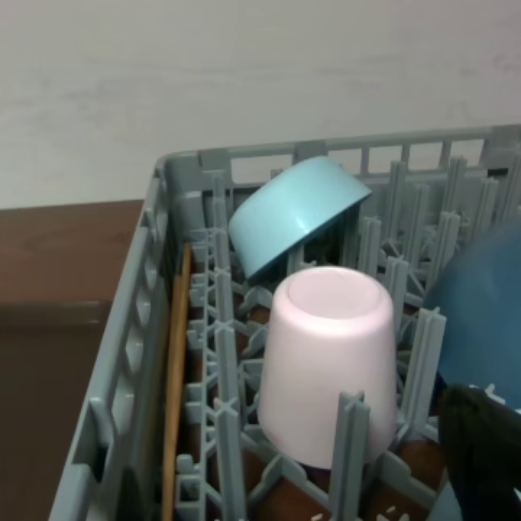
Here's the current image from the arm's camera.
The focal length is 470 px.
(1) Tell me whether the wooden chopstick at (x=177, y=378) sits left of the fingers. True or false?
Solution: True.
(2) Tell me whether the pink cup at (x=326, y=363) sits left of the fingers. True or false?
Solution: False.
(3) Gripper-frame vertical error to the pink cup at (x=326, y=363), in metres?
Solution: 0.062 metres down.
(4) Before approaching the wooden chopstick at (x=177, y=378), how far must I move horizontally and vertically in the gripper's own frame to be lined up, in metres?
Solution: 0.015 metres left and 0.126 metres down.
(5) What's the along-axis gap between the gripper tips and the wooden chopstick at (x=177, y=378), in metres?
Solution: 0.172 metres.
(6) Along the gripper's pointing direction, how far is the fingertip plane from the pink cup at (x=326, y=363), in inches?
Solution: 4.1 inches.
